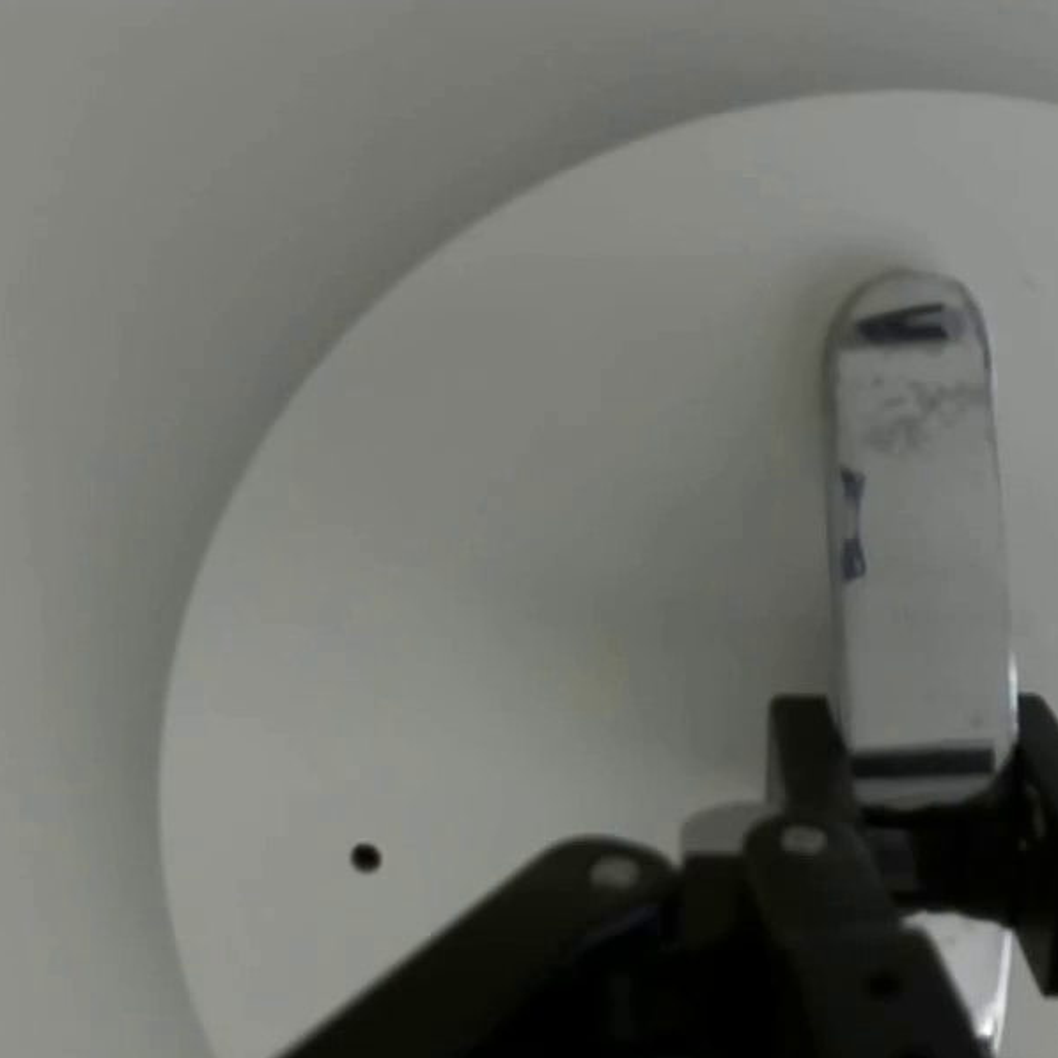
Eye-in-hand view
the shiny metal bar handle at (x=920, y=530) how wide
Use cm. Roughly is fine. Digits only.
2
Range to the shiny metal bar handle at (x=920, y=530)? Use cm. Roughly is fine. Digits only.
17
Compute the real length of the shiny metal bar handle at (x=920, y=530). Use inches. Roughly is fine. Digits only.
3
